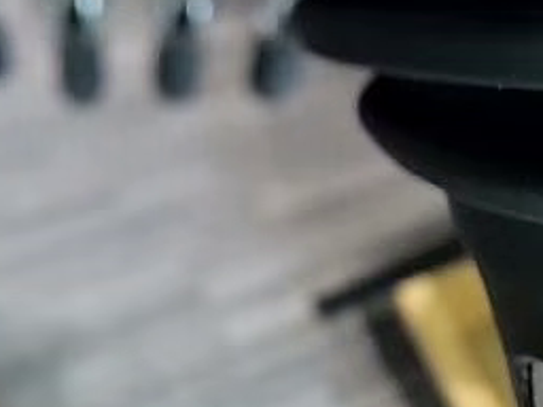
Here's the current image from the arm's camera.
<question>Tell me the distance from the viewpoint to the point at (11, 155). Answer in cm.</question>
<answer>60.0</answer>
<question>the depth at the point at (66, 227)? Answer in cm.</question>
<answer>59.5</answer>
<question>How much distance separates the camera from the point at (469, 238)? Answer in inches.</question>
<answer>4.5</answer>
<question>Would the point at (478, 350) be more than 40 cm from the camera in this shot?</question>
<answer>Yep</answer>
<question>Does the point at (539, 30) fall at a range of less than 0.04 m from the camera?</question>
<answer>Nope</answer>
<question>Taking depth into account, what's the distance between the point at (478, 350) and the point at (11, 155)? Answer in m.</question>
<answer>0.457</answer>
